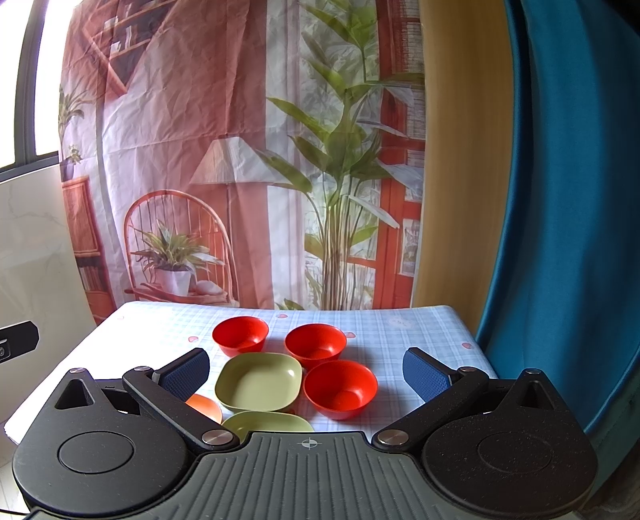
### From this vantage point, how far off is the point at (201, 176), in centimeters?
around 77.5 cm

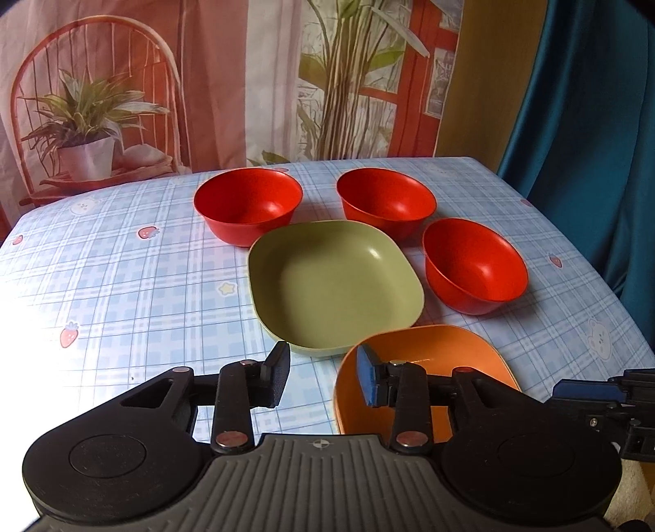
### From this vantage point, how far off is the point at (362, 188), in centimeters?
around 37.9 cm

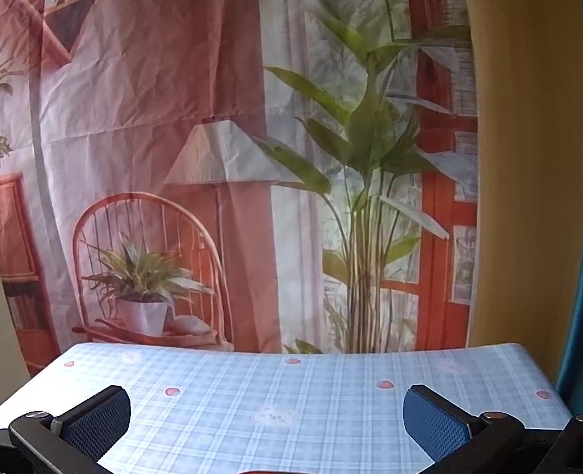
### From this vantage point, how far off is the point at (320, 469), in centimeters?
around 48.4 cm

